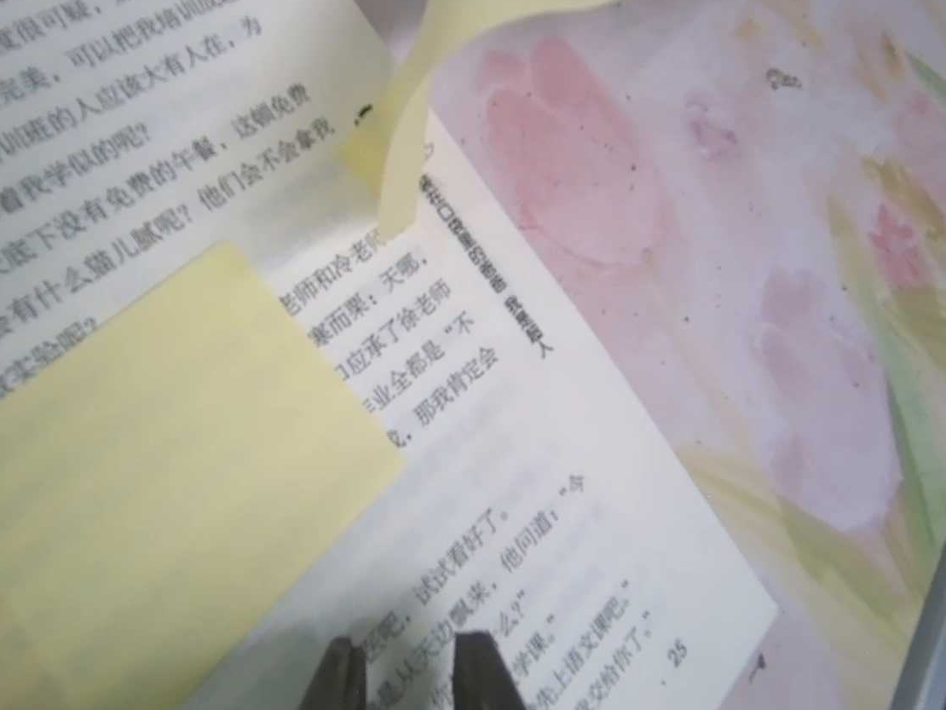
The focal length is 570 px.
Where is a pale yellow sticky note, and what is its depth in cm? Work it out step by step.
Pixel: (31, 596)
Edges: (1, 405), (211, 669)
Span in the image = √((211 - 1)² + (669 - 405)²) = 337 px
Actual span ≈ 5.3 cm
Depth = focal length × actual span / span in the image = 570 × 5.3 / 337 = 9.0 cm
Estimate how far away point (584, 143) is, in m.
0.153
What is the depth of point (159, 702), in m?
0.093
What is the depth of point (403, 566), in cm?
11.1
